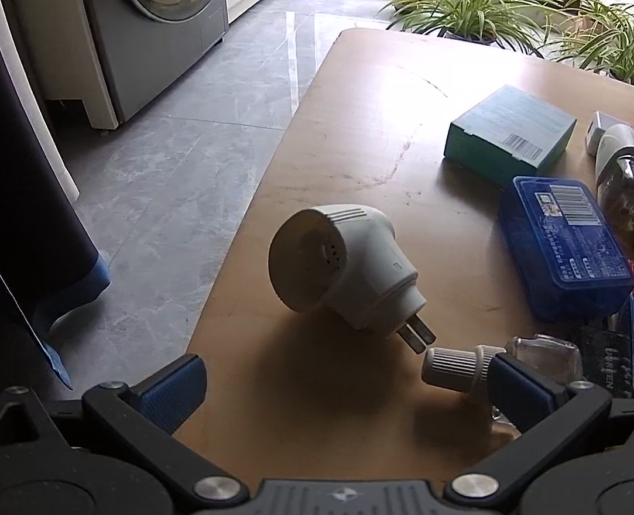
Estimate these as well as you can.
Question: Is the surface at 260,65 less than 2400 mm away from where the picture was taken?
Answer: Yes.

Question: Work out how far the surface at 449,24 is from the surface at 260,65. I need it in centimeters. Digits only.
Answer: 55.6

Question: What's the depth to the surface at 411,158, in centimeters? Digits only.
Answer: 30.8

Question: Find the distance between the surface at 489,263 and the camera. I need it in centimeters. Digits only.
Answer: 24.4

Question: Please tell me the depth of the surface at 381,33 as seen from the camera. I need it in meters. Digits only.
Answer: 0.464

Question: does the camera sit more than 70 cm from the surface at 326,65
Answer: No.

